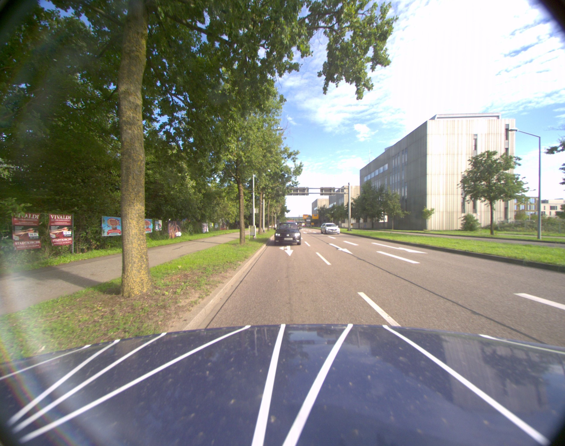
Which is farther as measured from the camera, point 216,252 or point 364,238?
point 364,238

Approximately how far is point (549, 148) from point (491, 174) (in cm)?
489

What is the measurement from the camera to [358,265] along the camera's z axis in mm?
7614

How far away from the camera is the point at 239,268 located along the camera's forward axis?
6766 millimetres

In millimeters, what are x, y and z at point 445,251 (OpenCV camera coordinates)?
(7752, 1257, 9509)

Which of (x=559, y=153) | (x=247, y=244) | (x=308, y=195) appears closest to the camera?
(x=247, y=244)

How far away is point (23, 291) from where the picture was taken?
15.1ft

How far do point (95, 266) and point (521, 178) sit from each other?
3575cm

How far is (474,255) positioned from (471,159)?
22225 mm

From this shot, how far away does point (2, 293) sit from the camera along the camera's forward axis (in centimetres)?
440

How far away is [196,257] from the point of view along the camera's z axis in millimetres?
8949

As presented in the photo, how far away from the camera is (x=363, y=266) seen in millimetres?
7529

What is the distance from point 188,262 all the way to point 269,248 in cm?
615

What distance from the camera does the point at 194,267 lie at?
23.1 feet

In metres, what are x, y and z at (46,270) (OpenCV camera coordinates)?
(-7.48, 1.43, 6.25)

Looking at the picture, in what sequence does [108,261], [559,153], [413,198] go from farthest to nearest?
[413,198] > [559,153] > [108,261]

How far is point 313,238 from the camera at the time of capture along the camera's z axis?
64.7 feet

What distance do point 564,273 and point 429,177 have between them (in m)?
44.7

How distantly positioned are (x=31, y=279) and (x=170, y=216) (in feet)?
42.0

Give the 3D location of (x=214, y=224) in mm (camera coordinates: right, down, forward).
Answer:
(-13825, -183, 39619)

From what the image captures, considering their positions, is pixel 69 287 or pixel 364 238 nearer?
pixel 69 287

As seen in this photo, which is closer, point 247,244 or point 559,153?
point 247,244

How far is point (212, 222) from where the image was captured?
38.1 meters
